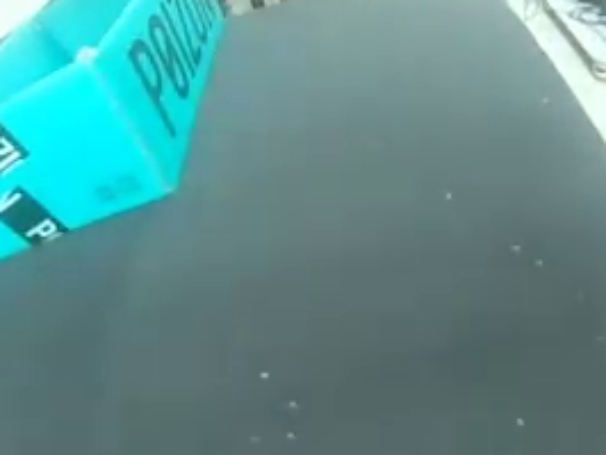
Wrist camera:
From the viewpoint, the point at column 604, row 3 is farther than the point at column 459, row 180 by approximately 1304 mm.
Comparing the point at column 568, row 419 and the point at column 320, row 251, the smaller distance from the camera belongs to the point at column 568, row 419.
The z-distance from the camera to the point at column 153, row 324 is 342 mm.
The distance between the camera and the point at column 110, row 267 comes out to 397 mm.
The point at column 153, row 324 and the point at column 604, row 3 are 2214 mm apart.
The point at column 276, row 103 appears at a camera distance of 486 mm.
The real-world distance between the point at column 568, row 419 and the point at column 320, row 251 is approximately 200 mm.
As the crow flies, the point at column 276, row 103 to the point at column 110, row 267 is 229 mm.
